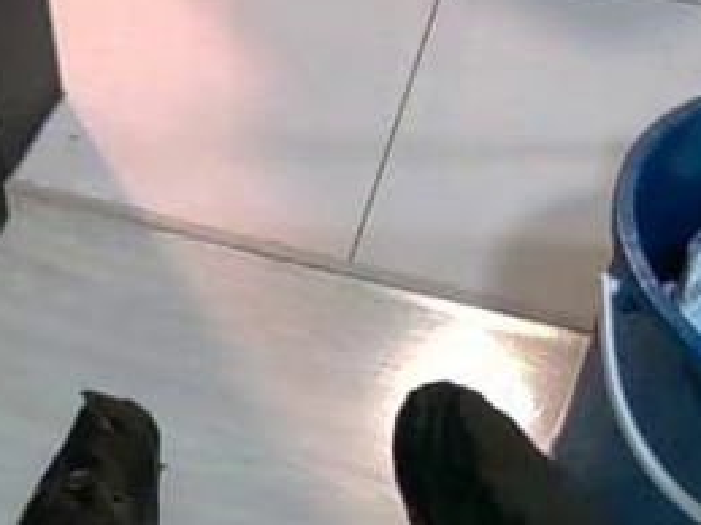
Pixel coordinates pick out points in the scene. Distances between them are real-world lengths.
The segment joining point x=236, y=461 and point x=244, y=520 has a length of 53 millimetres.
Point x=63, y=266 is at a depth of 998 millimetres.
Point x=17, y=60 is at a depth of 1009 millimetres.
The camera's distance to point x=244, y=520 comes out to 855 millimetres.
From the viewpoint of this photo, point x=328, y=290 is 1006 millimetres away.
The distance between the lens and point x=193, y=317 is 973 millimetres.
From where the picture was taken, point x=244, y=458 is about 890 millimetres away.
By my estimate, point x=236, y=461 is 887 millimetres from the camera.
